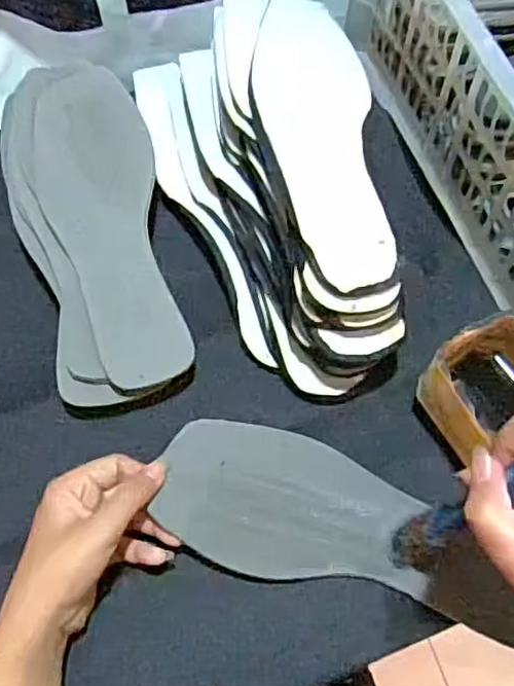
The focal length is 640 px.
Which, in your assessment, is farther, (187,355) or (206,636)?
(187,355)

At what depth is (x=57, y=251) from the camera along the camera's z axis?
443 millimetres

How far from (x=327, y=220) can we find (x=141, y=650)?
281mm

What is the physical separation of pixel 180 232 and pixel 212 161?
6.1cm

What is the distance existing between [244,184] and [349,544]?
25.5 cm

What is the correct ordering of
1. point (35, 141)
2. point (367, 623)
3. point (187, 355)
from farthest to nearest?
1. point (35, 141)
2. point (187, 355)
3. point (367, 623)

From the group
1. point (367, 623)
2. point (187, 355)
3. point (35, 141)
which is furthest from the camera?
point (35, 141)

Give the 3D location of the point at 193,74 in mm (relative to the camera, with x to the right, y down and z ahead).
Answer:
(-50, -212, 499)

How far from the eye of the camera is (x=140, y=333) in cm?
41.9

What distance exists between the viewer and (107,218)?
44.8 cm

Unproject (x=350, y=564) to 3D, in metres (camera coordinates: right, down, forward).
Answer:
(0.055, 0.131, 0.383)

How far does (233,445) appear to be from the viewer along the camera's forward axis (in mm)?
402

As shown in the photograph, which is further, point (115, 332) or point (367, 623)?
point (115, 332)

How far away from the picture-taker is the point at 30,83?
0.461 meters

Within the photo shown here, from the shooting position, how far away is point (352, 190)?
418 mm

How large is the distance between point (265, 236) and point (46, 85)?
19.6cm

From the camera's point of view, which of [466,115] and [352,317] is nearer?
[352,317]

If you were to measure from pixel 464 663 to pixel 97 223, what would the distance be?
3.645 feet

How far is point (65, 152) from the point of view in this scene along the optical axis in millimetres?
458

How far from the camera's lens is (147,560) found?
0.372m

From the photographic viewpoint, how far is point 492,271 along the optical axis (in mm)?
463

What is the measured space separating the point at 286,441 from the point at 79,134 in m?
0.266

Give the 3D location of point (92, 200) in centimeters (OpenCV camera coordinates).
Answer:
(-11.8, -10.2, 45.3)
